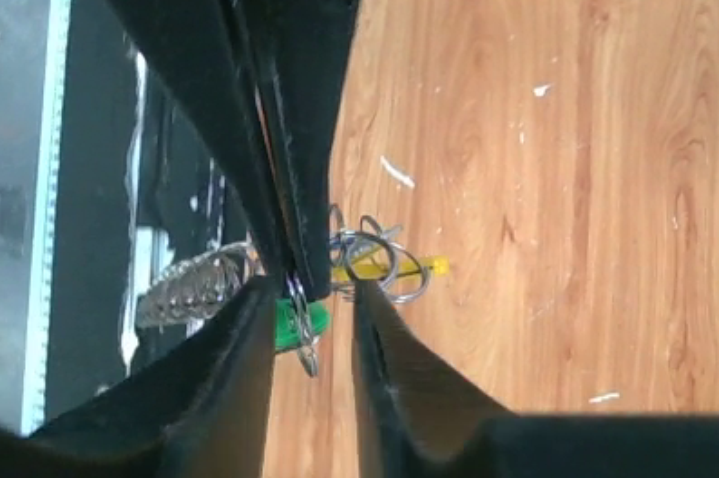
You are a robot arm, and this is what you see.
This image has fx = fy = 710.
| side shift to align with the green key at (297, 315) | 0.4 cm to the left. |
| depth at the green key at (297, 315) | 16.5 cm. |
